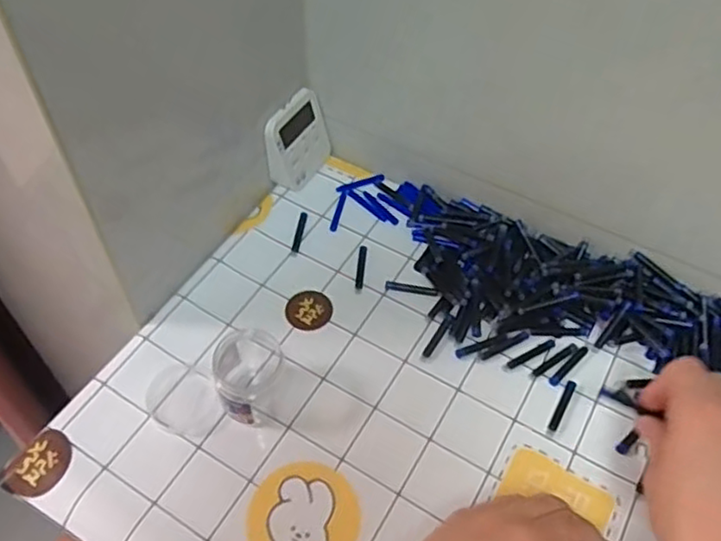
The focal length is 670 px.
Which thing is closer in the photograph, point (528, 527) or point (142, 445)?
point (528, 527)

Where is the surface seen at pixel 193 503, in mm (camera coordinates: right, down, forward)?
(-118, 165, 473)

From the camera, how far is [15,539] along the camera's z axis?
3.568 feet

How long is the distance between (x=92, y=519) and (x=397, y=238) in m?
0.344

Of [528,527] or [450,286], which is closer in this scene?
[528,527]

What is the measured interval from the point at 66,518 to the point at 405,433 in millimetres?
251

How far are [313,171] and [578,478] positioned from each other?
37.4 centimetres

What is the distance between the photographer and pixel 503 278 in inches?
23.00

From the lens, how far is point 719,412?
1.295 feet

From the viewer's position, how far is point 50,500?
1.563 ft

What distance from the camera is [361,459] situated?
49.9 centimetres

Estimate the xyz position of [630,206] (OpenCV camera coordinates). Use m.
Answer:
(0.226, -0.054, 0.561)

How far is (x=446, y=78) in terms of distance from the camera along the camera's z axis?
591mm

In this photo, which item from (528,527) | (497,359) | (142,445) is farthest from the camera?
(497,359)

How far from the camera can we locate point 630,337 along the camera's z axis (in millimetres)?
565

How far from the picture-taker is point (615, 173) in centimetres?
55.2

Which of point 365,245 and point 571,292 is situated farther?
point 365,245

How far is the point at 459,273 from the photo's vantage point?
0.594 m

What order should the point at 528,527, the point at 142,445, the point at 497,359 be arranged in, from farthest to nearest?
the point at 497,359, the point at 142,445, the point at 528,527

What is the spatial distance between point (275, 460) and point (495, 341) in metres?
0.204

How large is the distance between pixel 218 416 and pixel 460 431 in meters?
0.186

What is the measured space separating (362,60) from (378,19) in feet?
0.143

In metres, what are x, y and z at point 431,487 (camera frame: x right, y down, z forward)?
(0.051, 0.157, 0.487)
